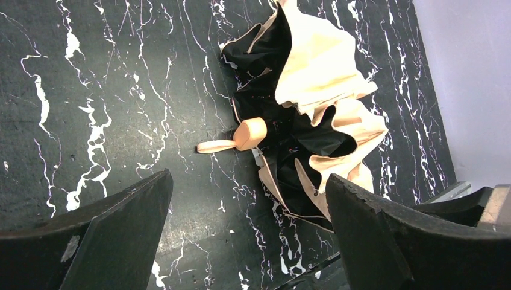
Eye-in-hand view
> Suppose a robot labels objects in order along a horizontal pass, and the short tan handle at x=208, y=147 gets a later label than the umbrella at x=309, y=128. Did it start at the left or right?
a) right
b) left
a
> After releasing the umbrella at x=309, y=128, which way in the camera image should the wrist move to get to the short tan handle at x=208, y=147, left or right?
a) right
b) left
b
